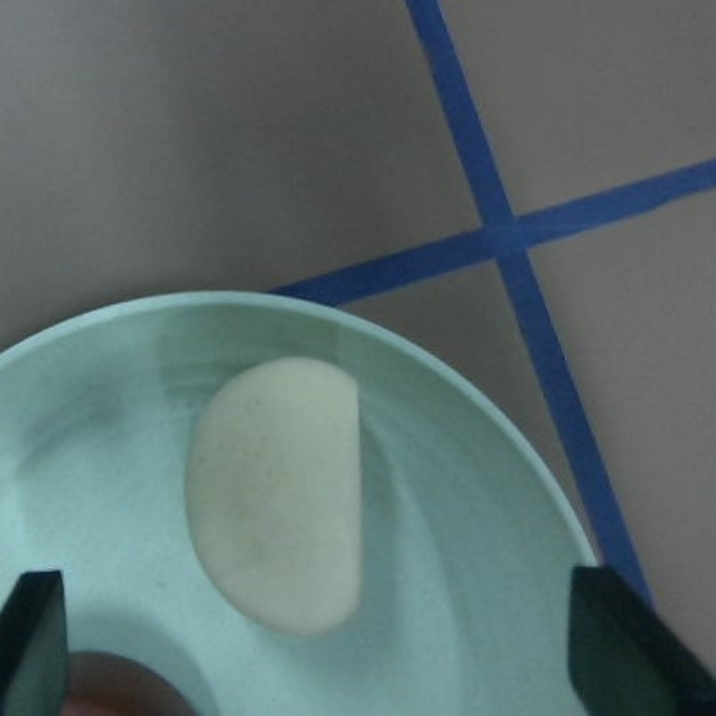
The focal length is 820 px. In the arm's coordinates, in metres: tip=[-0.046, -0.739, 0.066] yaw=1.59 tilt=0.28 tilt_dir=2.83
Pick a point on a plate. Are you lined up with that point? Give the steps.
Plate: pixel (47, 462)
Where the gripper would land: (293, 567)
Gap right in the image ≈ -0.060 m
Gap up in the image ≈ 0.022 m
Image right, in the arm's axes = (cos(yaw), sin(yaw)) = (cos(1.59), sin(1.59)) = (-0.019, 1.000)
Image up, in the arm's axes = (-sin(yaw), cos(yaw)) = (-1.000, -0.019)
Move = gap right × image right + gap up × image up = -0.060 × (-0.019, 1.000) + 0.022 × (-1.000, -0.019) = (-0.021, -0.060) m
New position = tip + move = (-0.046, -0.739) + (-0.021, -0.060) = (-0.067, -0.799) m
Length of the move = √((-0.021)² + (-0.060)²) = 0.064 m
Lined up (within 0.02 m)? 0.064 ≥ 0.02, so no
